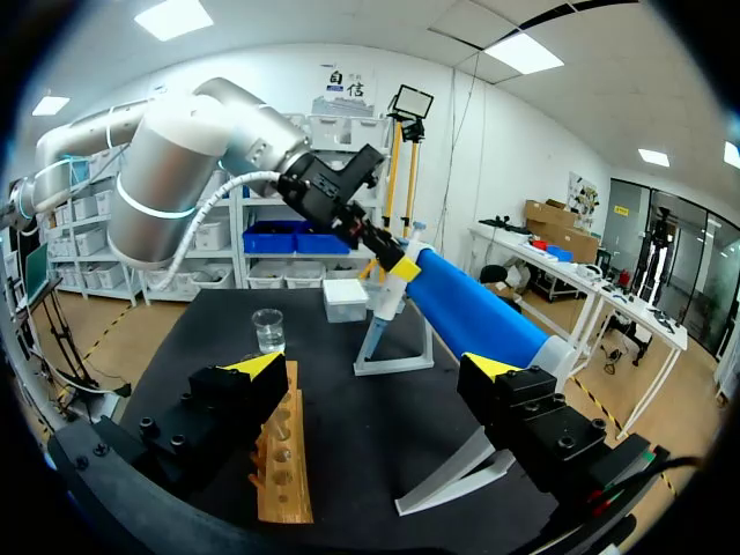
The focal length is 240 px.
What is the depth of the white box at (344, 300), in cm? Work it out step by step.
Actual size ≈ 10.7 cm
Edge pixels: (323, 301), (366, 299)
Size in pixels = √((366 - 323)² + (301 - 299)²) = 43 px
Depth = focal length · actual size / size in pixels = 240 · 10.7 / 43 = 59.7 cm
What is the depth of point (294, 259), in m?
2.228
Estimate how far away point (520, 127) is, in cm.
241.1
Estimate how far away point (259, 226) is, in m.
2.058
